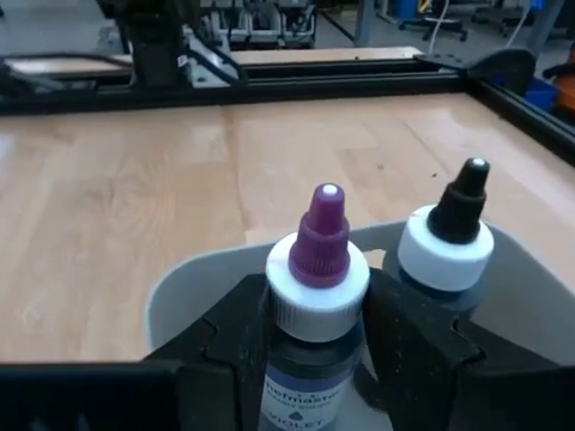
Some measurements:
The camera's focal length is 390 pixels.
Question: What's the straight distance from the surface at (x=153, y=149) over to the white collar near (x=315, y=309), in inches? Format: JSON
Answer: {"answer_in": 11.7}

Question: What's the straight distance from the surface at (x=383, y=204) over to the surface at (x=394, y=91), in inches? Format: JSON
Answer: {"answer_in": 8.5}

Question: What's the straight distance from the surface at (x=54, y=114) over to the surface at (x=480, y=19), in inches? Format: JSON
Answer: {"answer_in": 172.4}

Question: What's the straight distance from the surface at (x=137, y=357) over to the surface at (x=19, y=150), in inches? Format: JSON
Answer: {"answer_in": 10.0}

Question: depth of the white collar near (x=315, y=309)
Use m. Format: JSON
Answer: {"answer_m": 0.089}

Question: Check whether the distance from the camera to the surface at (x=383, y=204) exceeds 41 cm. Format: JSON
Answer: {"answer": false}

